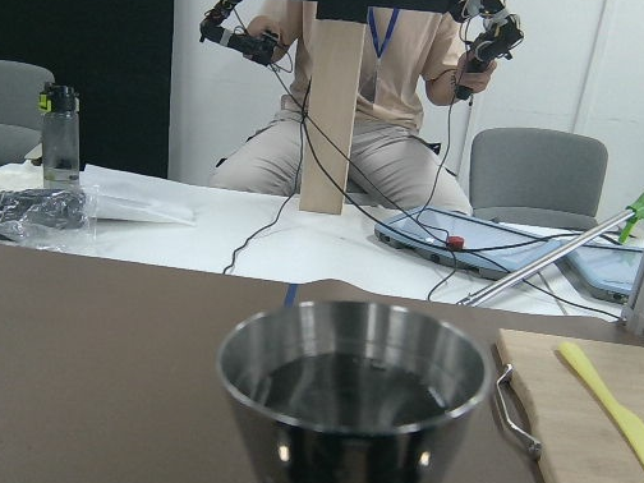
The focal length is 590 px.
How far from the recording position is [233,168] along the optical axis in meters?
1.465

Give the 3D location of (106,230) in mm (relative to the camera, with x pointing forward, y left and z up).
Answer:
(1066, 393, 20)

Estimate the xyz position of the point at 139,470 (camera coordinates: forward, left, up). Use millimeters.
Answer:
(392, 121, -152)

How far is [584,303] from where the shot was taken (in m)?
0.984

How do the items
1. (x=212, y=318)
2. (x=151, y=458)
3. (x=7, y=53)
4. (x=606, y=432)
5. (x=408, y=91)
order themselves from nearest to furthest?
(x=151, y=458)
(x=606, y=432)
(x=212, y=318)
(x=408, y=91)
(x=7, y=53)

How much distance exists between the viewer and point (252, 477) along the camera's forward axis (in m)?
0.398

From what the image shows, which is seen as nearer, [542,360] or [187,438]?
[187,438]

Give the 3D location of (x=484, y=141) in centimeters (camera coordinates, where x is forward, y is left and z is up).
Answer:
(185.5, -50.1, 31.0)

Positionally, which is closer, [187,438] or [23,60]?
[187,438]

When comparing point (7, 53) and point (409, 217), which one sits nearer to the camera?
point (409, 217)

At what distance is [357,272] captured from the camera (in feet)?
3.310

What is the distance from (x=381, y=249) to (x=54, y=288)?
2.108 ft

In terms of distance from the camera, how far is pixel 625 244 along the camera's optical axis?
1257 mm

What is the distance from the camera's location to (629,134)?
8.269ft

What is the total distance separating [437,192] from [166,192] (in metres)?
0.640

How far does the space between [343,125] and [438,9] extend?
0.941ft

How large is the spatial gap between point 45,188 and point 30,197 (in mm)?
126

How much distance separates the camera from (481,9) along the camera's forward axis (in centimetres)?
117.8

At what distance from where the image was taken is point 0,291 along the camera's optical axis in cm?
59.6

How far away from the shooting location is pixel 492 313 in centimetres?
66.9

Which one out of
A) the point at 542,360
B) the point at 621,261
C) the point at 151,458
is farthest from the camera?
the point at 621,261

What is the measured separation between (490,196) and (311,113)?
0.884m

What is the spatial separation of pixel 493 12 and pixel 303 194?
0.523m
